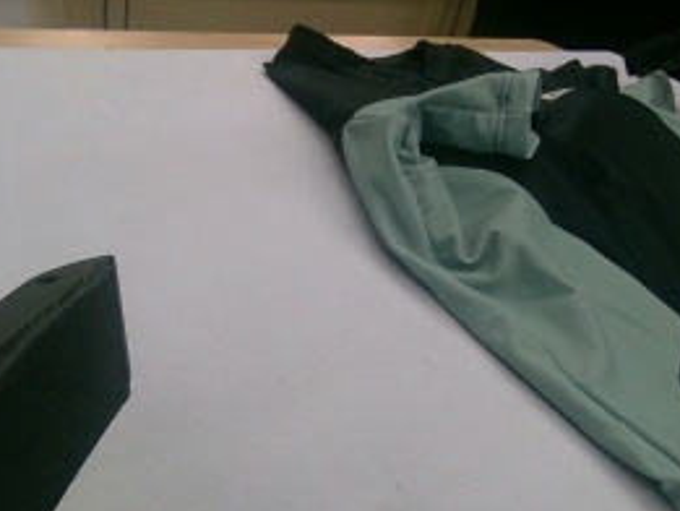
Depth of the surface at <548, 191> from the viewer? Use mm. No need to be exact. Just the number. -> 261
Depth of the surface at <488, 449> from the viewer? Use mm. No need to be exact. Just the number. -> 172
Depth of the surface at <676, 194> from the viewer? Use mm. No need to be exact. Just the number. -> 336
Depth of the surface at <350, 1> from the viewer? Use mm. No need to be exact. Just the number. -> 1743
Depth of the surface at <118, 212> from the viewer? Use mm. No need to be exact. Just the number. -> 233
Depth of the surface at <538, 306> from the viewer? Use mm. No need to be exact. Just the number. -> 216
